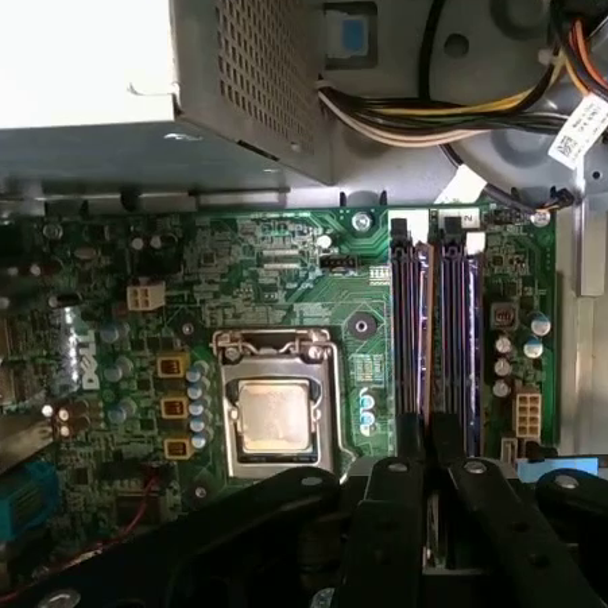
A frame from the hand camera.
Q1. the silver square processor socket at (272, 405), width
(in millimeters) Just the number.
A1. 31

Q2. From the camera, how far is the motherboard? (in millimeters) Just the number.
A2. 223

